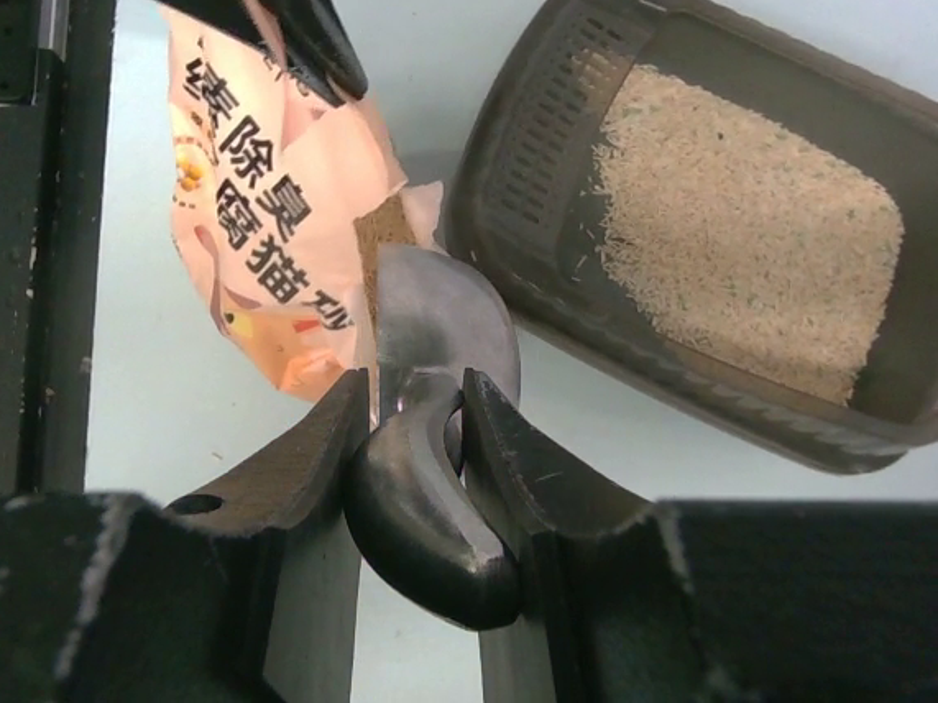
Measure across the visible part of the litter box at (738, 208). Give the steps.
Physical span: about 25.4 cm
Endpoints: (655, 394), (811, 48)
Apparent span = sqrt((811 - 655)^2 + (394 - 48)^2) = 380 px
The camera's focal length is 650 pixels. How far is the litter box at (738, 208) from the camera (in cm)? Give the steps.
Distance from the camera = focal length * physical span / apparent span = 650 * 25.4 / 380 = 43.4 cm
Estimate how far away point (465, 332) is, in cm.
17.6
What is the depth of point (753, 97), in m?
0.49
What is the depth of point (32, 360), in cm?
43.2
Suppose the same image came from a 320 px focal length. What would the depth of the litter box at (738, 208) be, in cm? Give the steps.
Distance from the camera = focal length * physical span / apparent span = 320 * 25.4 / 380 = 21.4 cm
